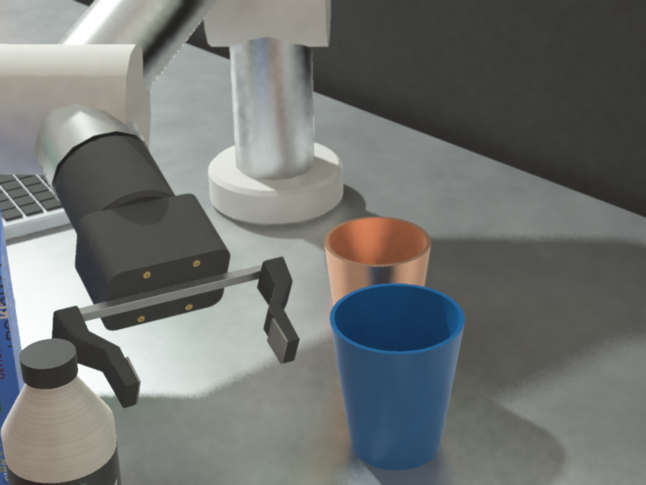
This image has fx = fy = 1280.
What is the distance between the camera and the cup near [396, 383] (cm)? Reply in plain English.
80 cm.
Check which of the surface at [262, 284] and the surface at [224, 141] is farther from the camera. Reply in plain English.
The more distant is the surface at [224, 141].
From where this photo was taken, how far away is the surface at [71, 440] (cm)? Reply in plain English.
Estimated at 69 cm.
Measure the straight-line distance from the surface at [105, 67] to the bottle near [58, 423]. Answer in cm. Reply in plain English.
Around 30 cm.
What is the distance between the camera and the bottle near [58, 423] (cm)? Reply in plain English.
Close to 68 cm.
